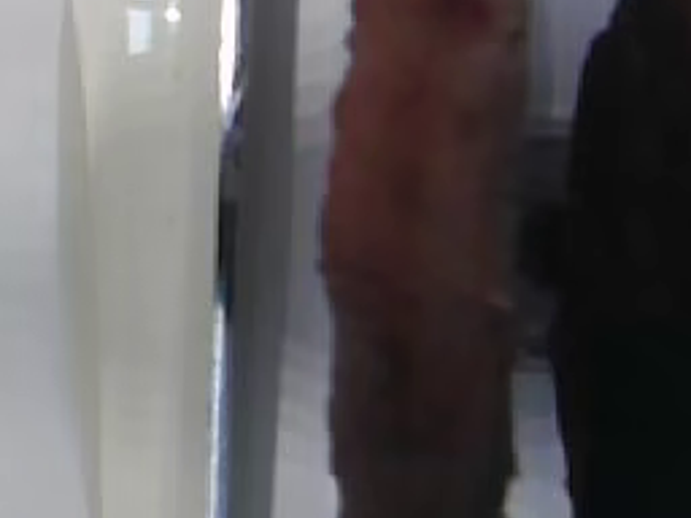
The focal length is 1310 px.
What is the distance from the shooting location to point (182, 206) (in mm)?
197

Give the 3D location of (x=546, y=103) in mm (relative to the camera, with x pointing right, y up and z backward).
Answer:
(30, 23, -197)

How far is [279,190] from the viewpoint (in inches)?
7.77

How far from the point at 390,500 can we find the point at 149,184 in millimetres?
91

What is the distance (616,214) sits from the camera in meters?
0.164

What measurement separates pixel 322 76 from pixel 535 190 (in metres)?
0.036

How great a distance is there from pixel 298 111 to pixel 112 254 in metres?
0.036

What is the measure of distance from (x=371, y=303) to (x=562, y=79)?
96 mm

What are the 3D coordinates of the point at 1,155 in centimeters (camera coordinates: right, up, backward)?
(-5.1, 1.5, -19.3)

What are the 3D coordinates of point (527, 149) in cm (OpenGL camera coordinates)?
(2.7, 1.6, -19.6)

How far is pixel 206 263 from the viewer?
0.199m

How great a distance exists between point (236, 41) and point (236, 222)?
2.7 centimetres

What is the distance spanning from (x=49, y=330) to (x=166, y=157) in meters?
0.032

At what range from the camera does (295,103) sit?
195mm

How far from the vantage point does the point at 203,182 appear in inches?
7.72

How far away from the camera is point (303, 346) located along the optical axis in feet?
0.669

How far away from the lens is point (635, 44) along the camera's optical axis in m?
0.153

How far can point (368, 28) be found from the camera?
0.115 m
